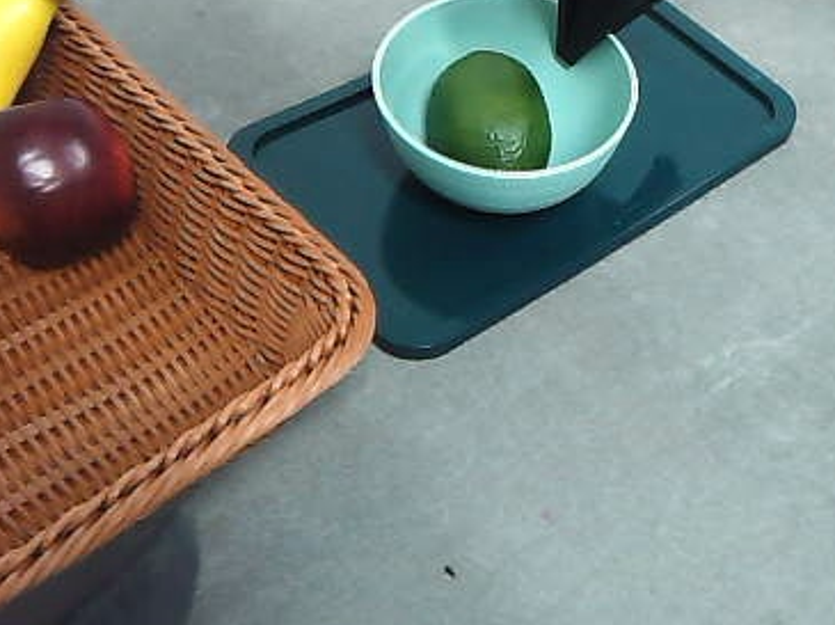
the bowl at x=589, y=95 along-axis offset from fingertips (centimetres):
40.4
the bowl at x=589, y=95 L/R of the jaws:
right
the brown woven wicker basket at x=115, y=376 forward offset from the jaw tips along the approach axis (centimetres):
27.2
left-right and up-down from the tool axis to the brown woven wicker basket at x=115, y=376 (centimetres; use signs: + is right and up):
(-17.8, -11.1)
